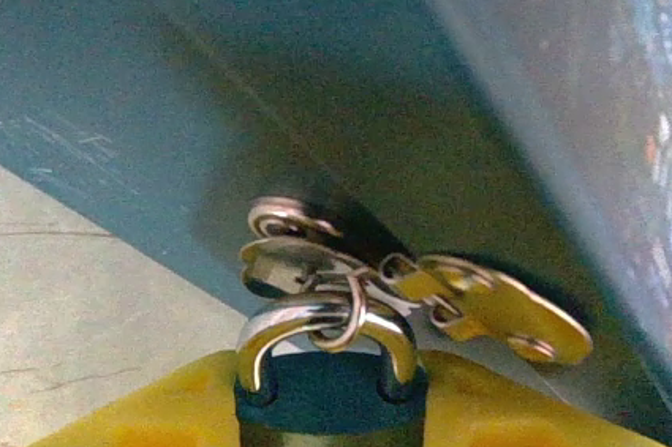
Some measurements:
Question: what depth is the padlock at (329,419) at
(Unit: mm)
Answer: Roughly 78 mm

